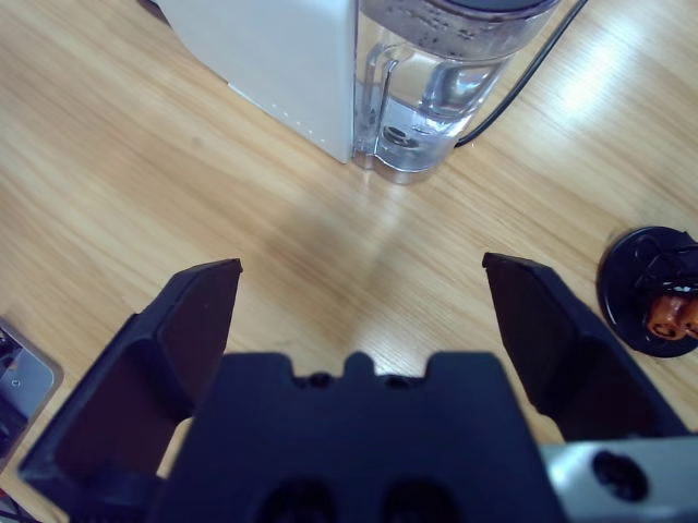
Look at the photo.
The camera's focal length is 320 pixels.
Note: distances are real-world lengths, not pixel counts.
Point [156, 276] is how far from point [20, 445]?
17 centimeters

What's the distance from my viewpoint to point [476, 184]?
28 centimeters

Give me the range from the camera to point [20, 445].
24 centimeters

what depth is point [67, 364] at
25 centimeters

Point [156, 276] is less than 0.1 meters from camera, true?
no

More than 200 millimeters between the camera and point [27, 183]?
yes

